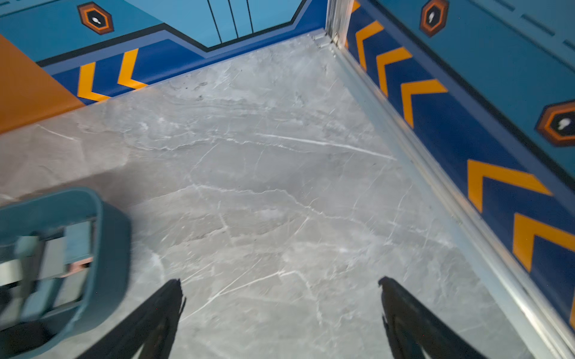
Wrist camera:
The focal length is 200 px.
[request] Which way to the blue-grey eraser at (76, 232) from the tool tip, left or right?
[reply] Left
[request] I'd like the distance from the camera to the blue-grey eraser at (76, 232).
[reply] Approx. 10.2 inches
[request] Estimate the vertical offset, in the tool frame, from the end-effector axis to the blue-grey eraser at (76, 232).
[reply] Down by 3.6 inches
